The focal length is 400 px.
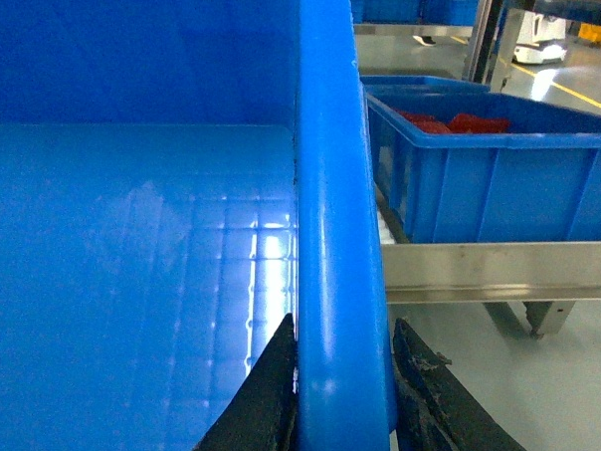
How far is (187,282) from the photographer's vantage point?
246 mm

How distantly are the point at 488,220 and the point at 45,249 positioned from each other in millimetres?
542

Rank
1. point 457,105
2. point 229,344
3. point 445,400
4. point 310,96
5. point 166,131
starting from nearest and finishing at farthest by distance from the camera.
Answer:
1. point 445,400
2. point 310,96
3. point 229,344
4. point 166,131
5. point 457,105

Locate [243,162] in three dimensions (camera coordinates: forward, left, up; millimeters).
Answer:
(281, 40, 44)

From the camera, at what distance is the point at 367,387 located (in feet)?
0.237

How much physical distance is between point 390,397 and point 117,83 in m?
0.251

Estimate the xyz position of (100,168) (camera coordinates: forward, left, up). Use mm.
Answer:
(282, 142, 40)

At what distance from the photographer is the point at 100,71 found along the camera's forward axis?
0.242m

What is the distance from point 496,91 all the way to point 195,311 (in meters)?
1.100

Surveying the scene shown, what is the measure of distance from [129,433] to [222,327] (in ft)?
0.233

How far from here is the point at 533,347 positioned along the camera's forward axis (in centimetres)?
90.5

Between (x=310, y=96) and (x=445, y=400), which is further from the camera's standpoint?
(x=310, y=96)

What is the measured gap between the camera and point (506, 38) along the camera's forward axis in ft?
3.424

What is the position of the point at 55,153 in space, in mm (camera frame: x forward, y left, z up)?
(286, 176, 52)

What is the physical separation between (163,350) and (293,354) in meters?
0.175

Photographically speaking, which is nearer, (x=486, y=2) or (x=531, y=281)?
(x=531, y=281)

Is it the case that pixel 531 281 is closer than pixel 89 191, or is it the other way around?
pixel 89 191

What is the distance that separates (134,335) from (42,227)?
0.336ft

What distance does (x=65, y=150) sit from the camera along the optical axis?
287mm

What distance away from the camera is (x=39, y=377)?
22.1 cm

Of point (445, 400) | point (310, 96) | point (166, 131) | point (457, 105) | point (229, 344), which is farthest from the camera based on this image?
point (457, 105)

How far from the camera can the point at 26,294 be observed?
0.791ft

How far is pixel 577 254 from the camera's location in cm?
58.7
